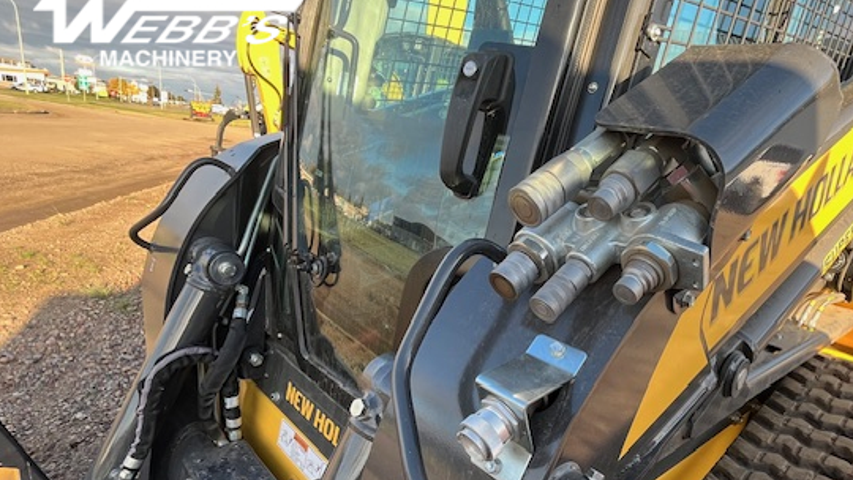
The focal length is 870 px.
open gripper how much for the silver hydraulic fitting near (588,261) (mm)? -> roughly 44 millimeters
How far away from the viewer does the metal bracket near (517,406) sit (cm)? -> roughly 89.9 centimeters
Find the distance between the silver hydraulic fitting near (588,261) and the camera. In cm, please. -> roughly 97.4 centimeters
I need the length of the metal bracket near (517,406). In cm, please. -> roughly 15.8 centimeters
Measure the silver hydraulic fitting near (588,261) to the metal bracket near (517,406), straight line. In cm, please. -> roughly 19.0 centimeters
